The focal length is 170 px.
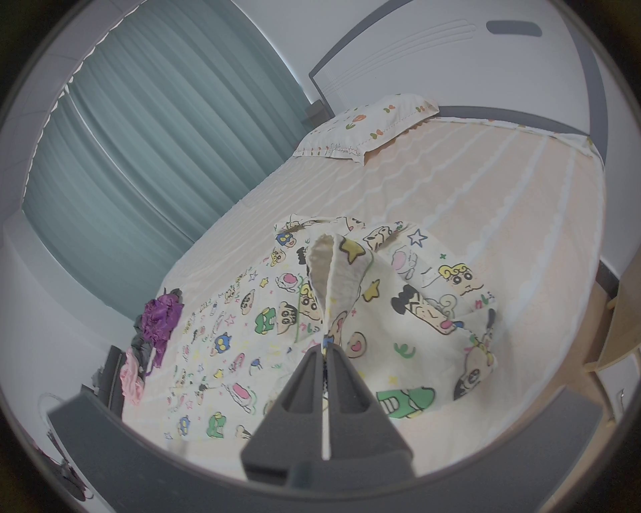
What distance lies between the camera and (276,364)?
0.648 feet

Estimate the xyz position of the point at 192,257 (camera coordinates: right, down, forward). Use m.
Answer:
(-0.795, 0.001, 0.930)

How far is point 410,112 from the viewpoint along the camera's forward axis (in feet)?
1.408

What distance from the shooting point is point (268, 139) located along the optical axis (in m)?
1.277

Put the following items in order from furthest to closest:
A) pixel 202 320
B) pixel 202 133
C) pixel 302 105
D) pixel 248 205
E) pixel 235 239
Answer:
1. pixel 302 105
2. pixel 202 133
3. pixel 248 205
4. pixel 235 239
5. pixel 202 320

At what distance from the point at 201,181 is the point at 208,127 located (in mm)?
449

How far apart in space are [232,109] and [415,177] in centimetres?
154.0

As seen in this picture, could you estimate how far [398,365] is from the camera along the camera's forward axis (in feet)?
0.394

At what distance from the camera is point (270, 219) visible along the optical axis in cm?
54.5

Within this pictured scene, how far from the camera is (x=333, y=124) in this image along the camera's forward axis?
744 mm

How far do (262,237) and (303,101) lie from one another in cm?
150.2

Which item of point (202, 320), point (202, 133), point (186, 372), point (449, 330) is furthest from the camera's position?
point (202, 133)

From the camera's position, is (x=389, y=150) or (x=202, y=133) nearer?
(x=389, y=150)

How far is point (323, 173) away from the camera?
557 millimetres

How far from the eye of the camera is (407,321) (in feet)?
0.434

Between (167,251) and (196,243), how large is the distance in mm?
496

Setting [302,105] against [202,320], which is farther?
[302,105]

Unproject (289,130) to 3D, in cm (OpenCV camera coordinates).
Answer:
(-27.1, -111.4, 130.1)

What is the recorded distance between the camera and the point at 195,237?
4.575 ft

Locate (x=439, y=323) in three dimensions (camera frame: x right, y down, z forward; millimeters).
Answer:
(96, 53, 117)

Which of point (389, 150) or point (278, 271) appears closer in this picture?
point (278, 271)

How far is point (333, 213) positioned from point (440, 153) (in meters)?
0.286

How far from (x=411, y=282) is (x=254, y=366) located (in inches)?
8.94
